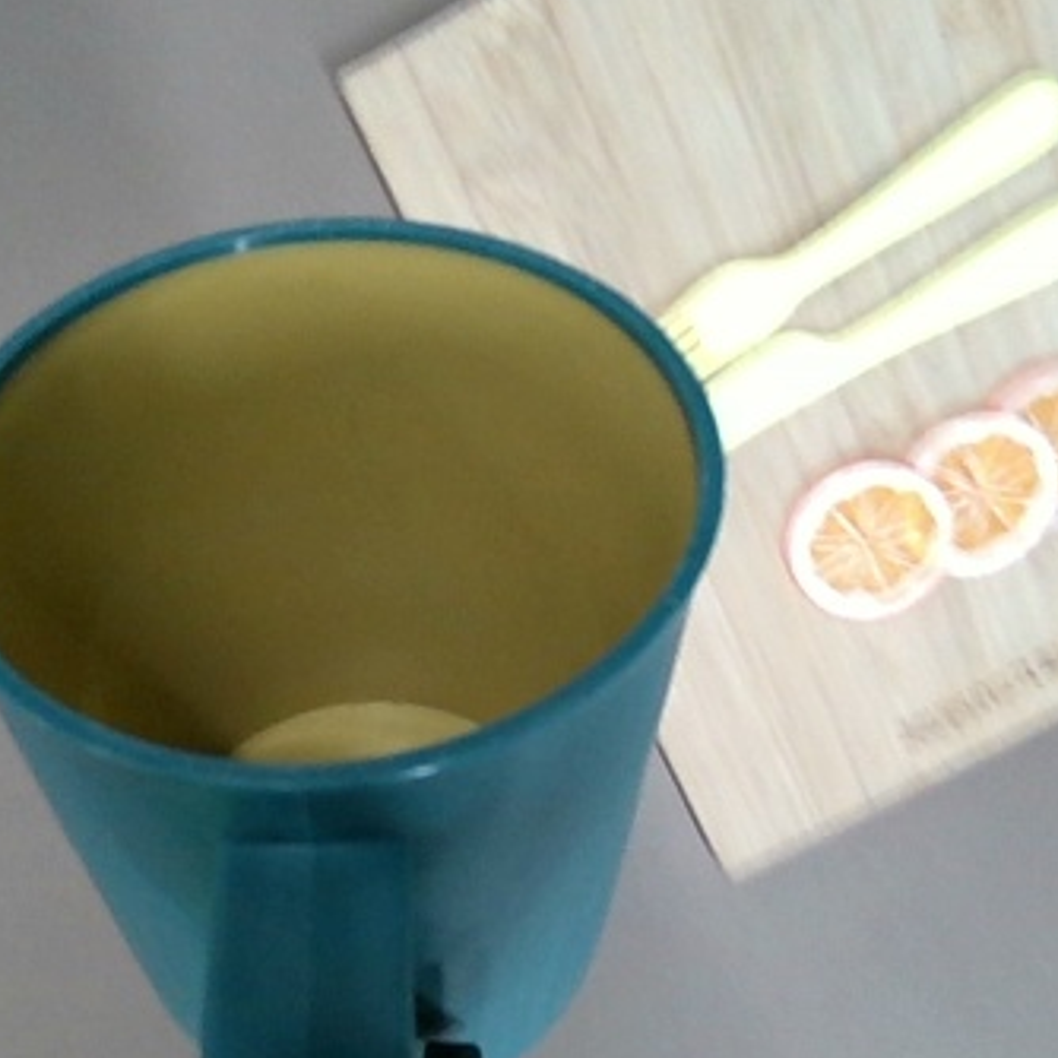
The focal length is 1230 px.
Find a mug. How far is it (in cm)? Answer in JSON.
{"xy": [315, 527], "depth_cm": 17.6}
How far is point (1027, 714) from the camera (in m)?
0.495
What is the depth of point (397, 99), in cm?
37.4
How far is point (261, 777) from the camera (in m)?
0.105
